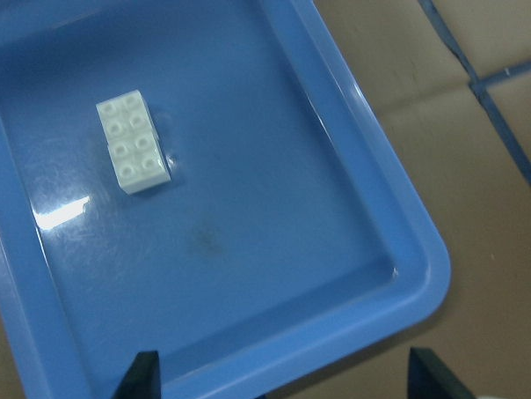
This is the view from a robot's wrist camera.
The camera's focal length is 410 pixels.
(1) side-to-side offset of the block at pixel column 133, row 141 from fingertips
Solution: Left 9.3 centimeters.
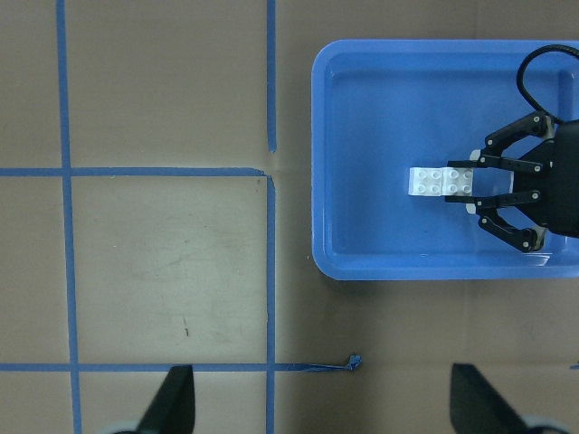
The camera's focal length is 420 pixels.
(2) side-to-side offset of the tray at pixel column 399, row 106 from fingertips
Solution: Right 11.1 centimeters.
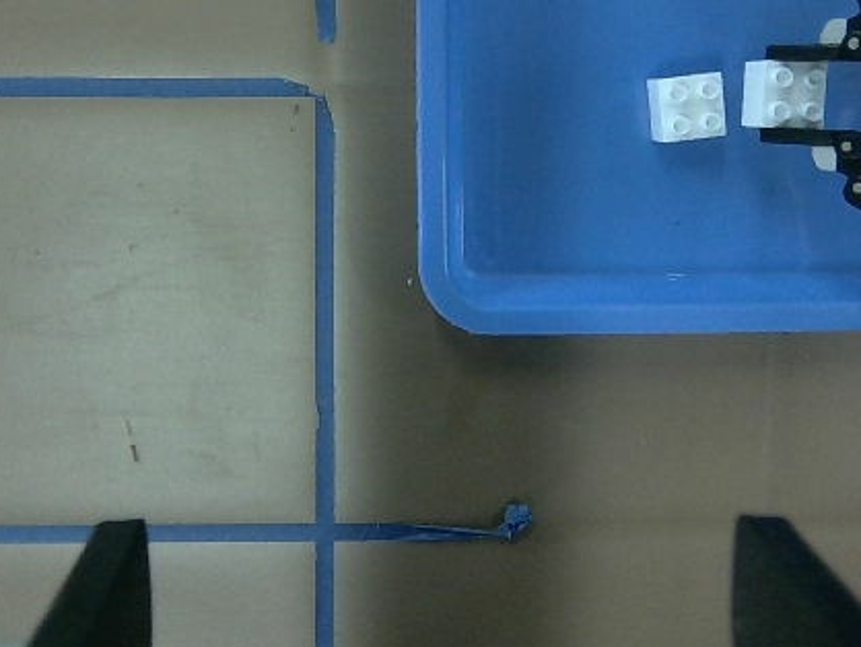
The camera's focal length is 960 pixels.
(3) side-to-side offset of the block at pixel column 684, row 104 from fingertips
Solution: Right 14.2 centimeters.
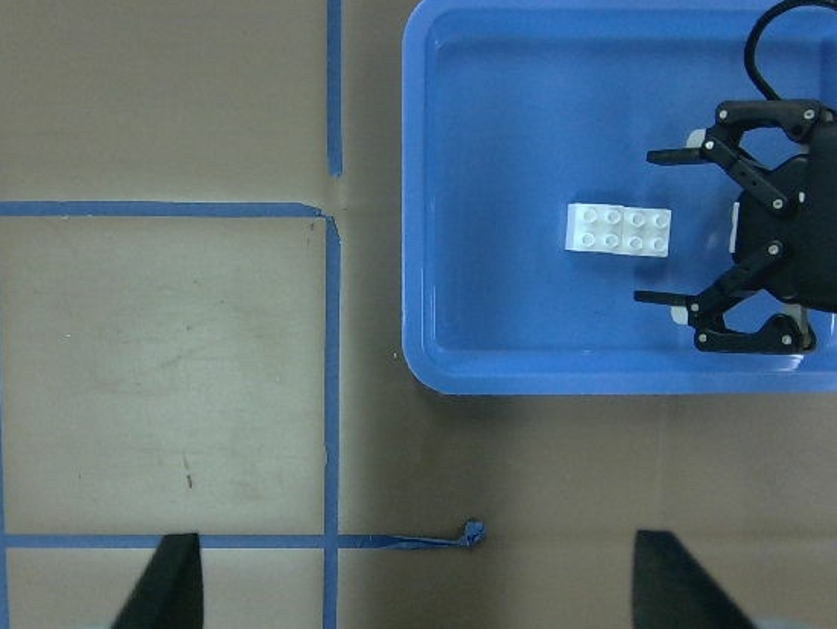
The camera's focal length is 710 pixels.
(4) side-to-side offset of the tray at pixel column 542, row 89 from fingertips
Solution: Right 10.7 centimeters.
